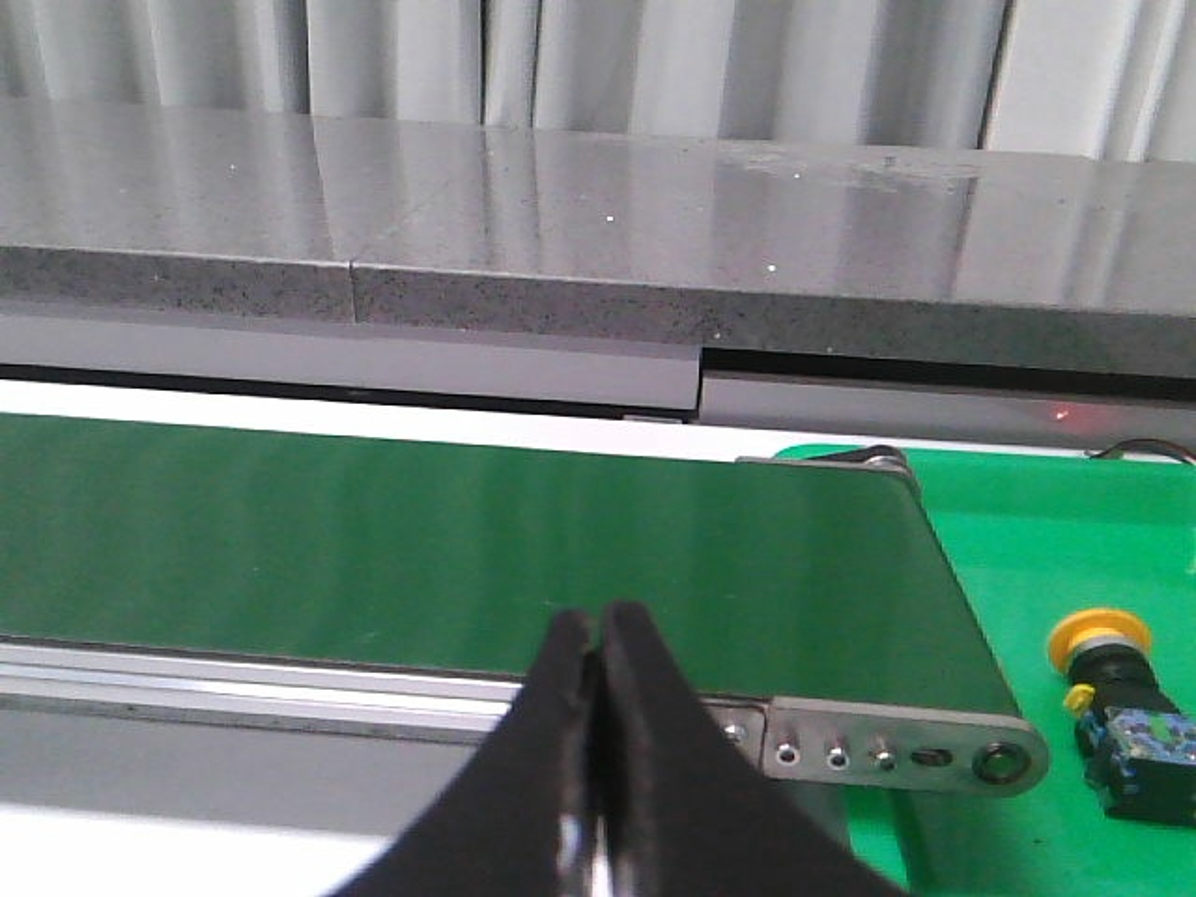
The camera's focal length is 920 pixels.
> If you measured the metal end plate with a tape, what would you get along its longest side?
3.2 inches
